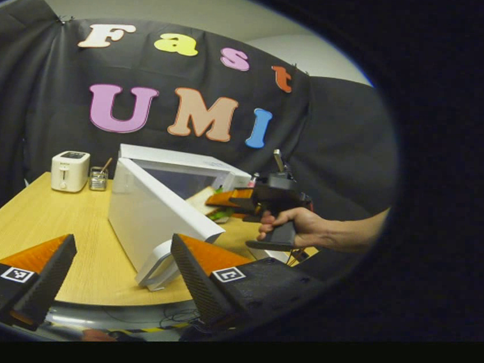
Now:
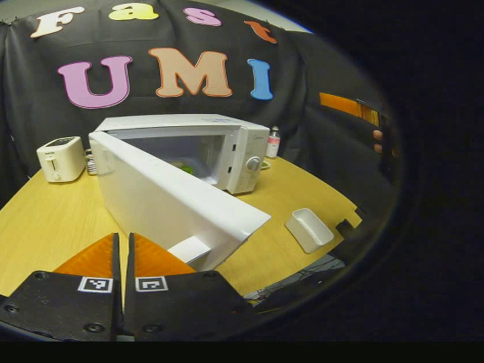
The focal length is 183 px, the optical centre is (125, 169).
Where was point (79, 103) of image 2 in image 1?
[98, 123]
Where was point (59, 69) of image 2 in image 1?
[91, 87]
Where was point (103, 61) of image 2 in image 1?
[133, 90]
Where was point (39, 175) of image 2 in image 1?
[42, 180]
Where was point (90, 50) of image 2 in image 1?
[125, 75]
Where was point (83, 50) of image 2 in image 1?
[119, 73]
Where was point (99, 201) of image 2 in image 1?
[103, 213]
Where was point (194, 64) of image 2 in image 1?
[208, 108]
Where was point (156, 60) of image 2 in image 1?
[178, 98]
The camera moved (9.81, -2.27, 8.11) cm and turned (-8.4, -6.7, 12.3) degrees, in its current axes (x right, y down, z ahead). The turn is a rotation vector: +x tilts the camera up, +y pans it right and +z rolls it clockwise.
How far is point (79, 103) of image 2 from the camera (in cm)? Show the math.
Same point in image 1: (98, 123)
Lens distortion: too large to triangulate
Estimated depth ≈ 69.2 cm
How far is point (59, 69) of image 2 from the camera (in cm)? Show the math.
Same point in image 1: (91, 87)
Lens distortion: too large to triangulate
Estimated depth ≈ 61.2 cm
